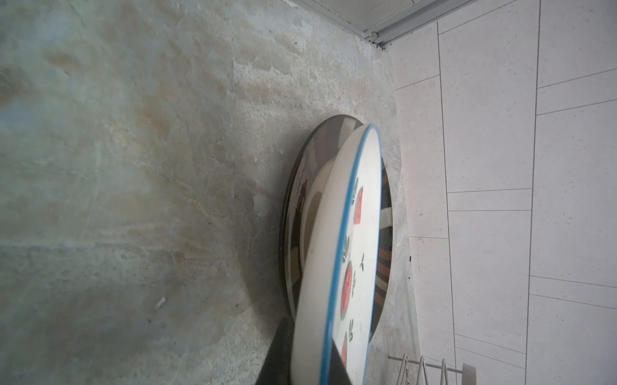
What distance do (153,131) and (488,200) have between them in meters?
0.530

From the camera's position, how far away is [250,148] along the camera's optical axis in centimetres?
15.0

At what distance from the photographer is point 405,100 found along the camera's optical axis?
44.1cm

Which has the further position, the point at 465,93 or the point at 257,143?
the point at 465,93

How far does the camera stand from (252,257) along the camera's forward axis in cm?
15.0

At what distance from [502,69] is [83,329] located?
0.554m

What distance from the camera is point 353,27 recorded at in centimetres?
36.8

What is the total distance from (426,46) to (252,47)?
0.399m

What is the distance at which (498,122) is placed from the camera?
370mm

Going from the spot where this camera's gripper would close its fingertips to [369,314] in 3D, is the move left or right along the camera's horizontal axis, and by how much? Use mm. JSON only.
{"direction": "right", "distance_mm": 79}

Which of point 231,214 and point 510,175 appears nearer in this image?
point 231,214

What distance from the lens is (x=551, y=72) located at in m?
0.321

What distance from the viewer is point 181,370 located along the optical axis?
0.374ft

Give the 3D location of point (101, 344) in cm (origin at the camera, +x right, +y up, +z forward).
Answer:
(-8.3, -5.5, 9.0)

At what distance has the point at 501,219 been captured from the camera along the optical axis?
40.6 centimetres

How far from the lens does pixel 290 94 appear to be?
0.182m

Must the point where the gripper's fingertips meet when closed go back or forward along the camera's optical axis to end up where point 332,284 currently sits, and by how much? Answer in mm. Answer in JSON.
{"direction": "back", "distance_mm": 32}

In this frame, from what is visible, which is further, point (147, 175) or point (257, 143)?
point (257, 143)

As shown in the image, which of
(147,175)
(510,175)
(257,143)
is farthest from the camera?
(510,175)

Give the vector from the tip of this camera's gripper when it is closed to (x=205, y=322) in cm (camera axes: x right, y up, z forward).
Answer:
(-5.2, -1.3, 3.1)

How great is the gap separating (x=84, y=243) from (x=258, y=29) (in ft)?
0.533

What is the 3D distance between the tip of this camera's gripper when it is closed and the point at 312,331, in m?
0.039

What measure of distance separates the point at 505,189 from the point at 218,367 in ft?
1.680

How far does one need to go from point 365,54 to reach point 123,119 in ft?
1.047

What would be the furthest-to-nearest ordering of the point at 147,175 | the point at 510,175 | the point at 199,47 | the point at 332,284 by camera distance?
the point at 510,175 > the point at 199,47 > the point at 147,175 > the point at 332,284

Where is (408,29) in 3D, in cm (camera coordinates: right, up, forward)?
(20.2, 30.1, 39.3)

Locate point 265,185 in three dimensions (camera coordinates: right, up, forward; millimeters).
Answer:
(-24, 13, 159)
